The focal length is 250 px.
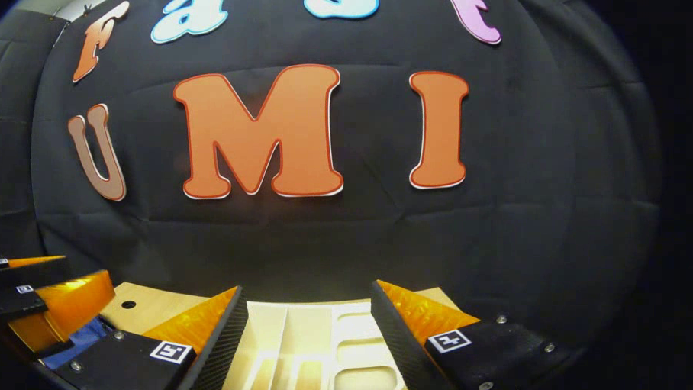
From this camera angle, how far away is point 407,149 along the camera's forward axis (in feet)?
1.66

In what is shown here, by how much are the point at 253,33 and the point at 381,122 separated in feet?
1.20

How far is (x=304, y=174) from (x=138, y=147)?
426 mm

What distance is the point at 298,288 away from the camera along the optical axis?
61.2 centimetres

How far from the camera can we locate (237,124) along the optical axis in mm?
437

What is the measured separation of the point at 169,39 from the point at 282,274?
2.515 ft

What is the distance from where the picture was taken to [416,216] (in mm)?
564

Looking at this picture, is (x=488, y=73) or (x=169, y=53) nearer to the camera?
(x=169, y=53)

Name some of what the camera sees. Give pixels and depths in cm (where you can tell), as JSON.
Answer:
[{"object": "schoolbag", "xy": [78, 346]}, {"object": "bookshelf", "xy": [333, 357], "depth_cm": 28.5}]

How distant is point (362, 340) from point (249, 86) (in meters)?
0.57

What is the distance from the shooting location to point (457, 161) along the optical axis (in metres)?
0.53

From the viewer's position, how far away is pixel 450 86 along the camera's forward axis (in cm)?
47.3

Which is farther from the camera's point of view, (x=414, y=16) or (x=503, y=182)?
(x=503, y=182)

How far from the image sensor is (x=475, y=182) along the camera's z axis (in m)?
0.56

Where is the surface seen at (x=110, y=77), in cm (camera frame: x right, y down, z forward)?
(-63.0, -37.2, 35.2)

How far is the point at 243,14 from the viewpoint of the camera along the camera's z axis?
390mm

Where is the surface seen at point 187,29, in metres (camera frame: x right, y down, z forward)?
(-0.371, -0.476, 0.376)

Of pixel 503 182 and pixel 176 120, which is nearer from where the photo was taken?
pixel 176 120
